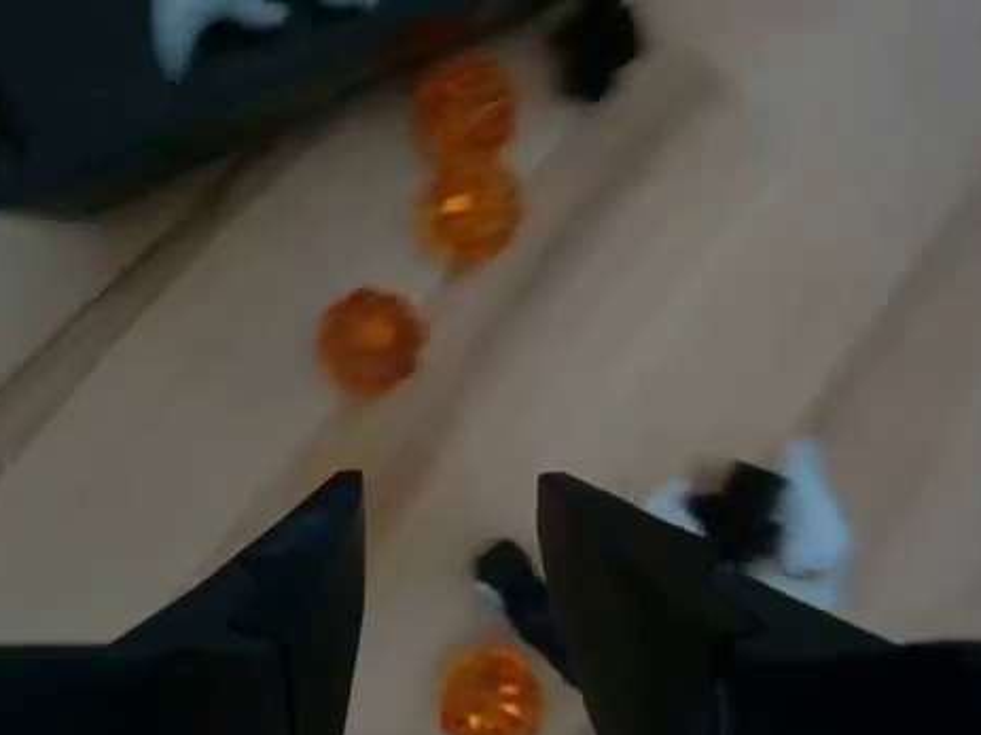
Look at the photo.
How deep is the small translucent orange pumpkin trinket seen at column 492, row 691 relative to the fingertips, in the gripper's pointing direction?
I'd say 0.9 in.
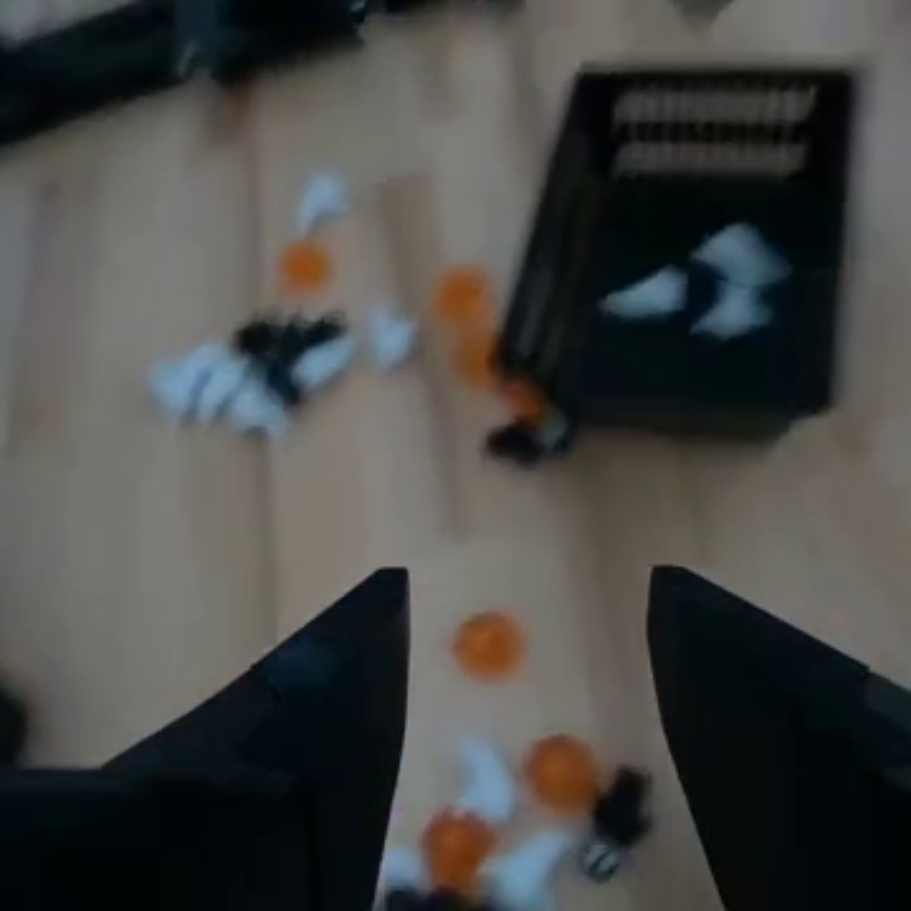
How deep is the basket seen at column 702, row 150 relative to the fingertips, in the gripper's pointing direction?
I'd say 10.9 in.
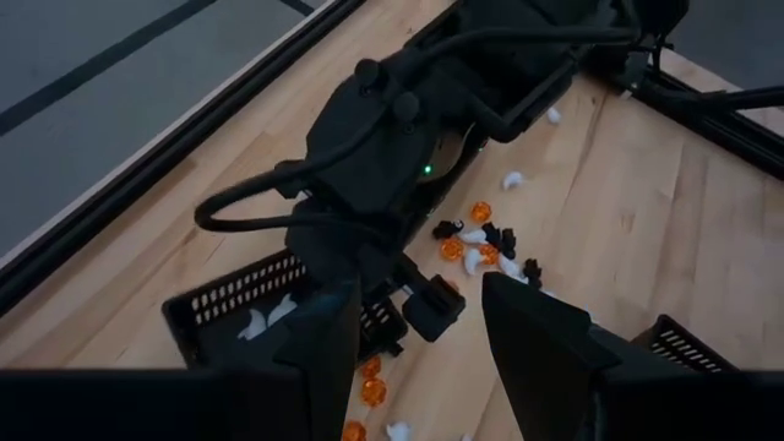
How deep is the orange trinket seen at column 374, row 387 relative to the fingertips, in the gripper's pointing direction?
I'd say 7.1 in.
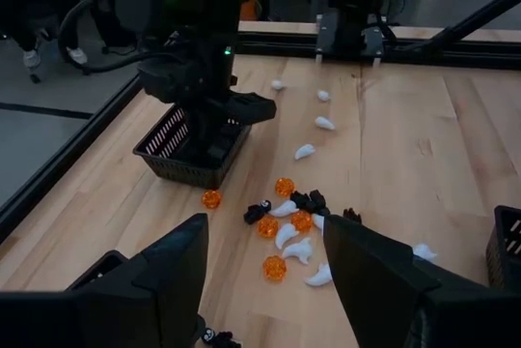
How deep is the basket seen at column 518, row 251 relative to the fingertips, in the gripper's pointing direction?
I'd say 6.2 in.
